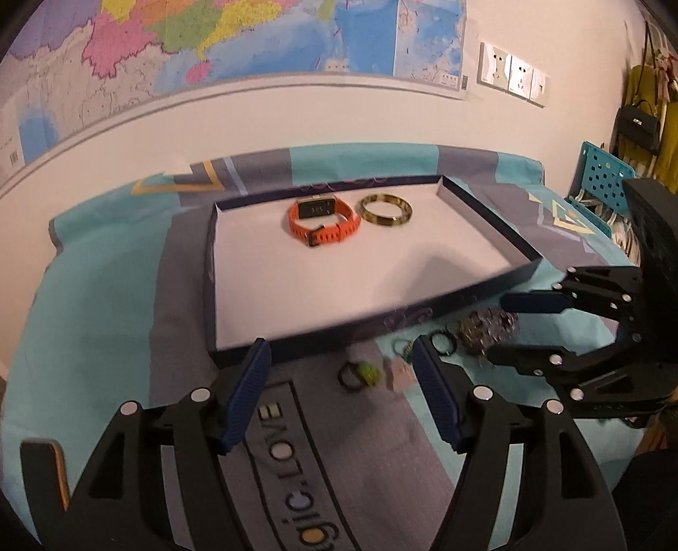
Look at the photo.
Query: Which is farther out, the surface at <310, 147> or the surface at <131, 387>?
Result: the surface at <310, 147>
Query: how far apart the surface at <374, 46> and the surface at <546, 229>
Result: 36.8 cm
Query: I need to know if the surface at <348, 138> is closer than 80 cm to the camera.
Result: yes
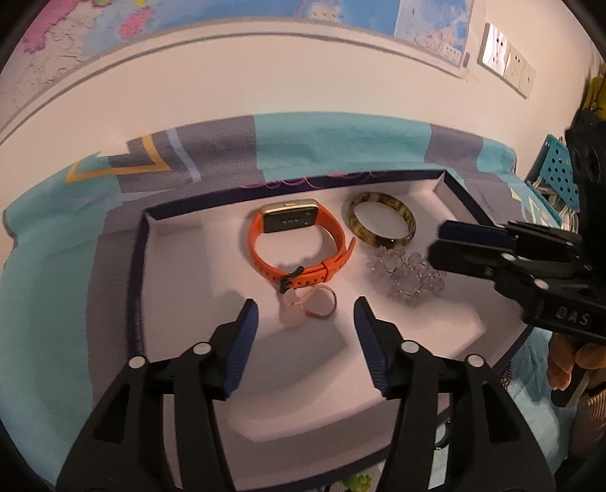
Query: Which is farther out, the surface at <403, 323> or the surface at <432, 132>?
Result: the surface at <432, 132>
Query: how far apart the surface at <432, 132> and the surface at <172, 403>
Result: 41.7 cm
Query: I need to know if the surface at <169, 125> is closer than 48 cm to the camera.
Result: yes
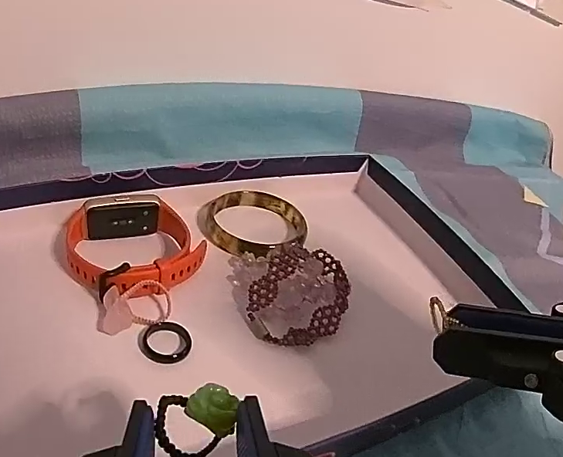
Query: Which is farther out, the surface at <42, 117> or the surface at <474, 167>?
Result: the surface at <474, 167>
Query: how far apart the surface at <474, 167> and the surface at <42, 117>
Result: 40.7 cm
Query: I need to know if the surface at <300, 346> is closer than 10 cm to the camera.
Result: no
